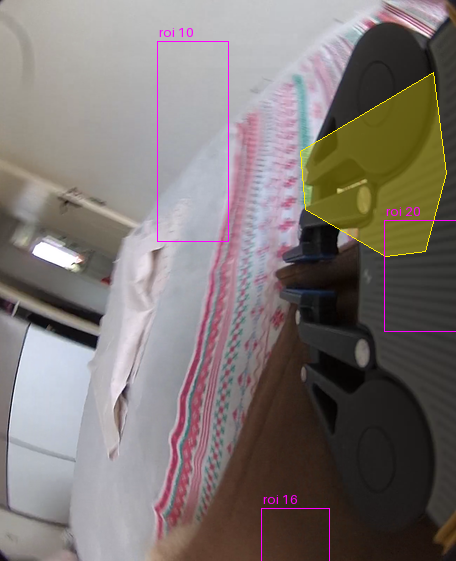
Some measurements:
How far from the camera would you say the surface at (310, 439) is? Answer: Roughly 11.1 centimeters from the viewpoint.
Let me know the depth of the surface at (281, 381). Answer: The surface at (281, 381) sits about 13.8 centimeters away.
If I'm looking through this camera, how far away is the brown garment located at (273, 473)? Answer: Its depth is about 11.5 centimeters.
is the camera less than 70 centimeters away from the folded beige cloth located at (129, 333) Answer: yes
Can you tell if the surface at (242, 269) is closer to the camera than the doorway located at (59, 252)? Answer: yes
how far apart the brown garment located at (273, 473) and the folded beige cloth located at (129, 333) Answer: 39.1 centimeters or so.
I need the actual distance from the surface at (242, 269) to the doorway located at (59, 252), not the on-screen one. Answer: About 372.7 centimeters, straight-line.
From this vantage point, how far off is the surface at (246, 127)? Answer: It's about 39.5 centimeters away.
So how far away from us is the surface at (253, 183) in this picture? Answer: About 30.1 centimeters.
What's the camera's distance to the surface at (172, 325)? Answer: I'd say 35.2 centimeters.
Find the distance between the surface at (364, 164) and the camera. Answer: About 5.4 centimeters.
